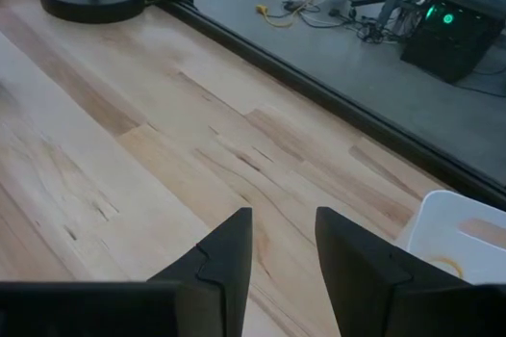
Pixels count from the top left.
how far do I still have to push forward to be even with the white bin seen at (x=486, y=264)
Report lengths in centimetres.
About 10.9 cm
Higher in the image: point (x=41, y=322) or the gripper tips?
The gripper tips
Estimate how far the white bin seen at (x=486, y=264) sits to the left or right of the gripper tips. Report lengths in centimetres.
Right 17.3 cm
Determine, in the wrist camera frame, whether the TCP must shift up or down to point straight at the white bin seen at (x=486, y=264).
Down
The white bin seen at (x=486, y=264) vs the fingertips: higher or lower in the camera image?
Lower
